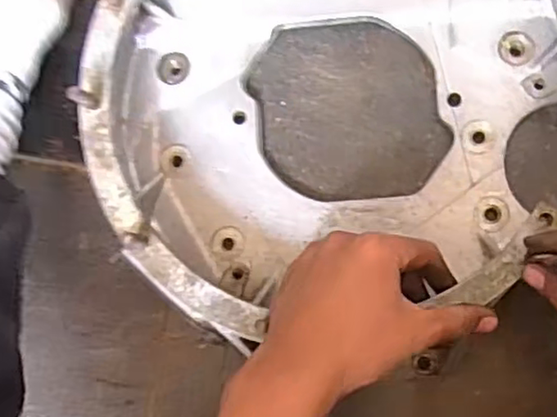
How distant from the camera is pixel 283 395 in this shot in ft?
1.093

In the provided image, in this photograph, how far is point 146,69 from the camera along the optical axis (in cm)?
52.7

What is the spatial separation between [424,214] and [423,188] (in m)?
0.020

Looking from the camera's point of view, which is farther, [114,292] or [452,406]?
[114,292]

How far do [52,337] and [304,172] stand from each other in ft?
0.783

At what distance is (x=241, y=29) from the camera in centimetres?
51.9

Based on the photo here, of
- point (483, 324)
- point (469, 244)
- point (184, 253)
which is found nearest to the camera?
point (483, 324)

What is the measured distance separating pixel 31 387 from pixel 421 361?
0.307m

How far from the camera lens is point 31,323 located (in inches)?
21.51

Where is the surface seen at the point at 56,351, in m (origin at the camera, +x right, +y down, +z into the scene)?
(-0.171, 0.114, 0.541)

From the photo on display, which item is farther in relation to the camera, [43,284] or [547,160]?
[43,284]

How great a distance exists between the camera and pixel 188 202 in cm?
51.4

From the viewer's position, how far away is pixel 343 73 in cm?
51.0

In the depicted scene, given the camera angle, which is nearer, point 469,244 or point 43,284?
point 469,244

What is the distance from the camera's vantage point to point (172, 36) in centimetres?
52.6

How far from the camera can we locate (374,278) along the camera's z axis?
0.362 metres

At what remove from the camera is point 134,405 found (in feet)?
1.709

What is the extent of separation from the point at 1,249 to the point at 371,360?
0.243 metres

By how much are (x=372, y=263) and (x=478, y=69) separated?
0.202 metres

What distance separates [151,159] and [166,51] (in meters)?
0.085

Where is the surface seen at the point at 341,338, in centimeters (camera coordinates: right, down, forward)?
(3.5, 7.2, 35.1)

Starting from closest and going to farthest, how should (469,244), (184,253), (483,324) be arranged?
(483,324) → (469,244) → (184,253)

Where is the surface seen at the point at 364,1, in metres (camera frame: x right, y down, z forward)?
(0.068, -0.161, 0.503)
